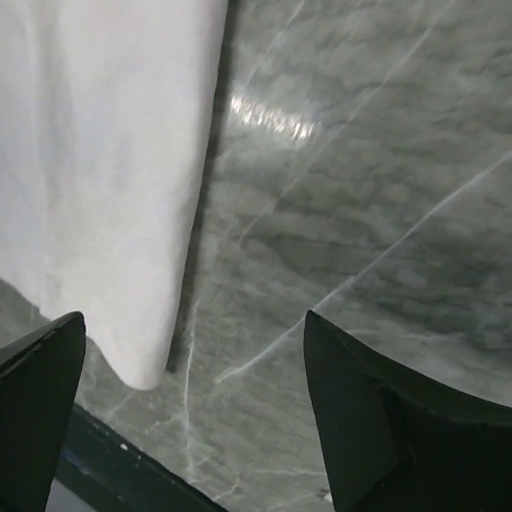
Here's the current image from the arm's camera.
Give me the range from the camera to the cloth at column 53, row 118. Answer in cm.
19.9 centimeters
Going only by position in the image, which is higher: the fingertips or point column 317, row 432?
the fingertips
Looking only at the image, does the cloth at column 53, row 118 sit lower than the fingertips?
no
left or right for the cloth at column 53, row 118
left
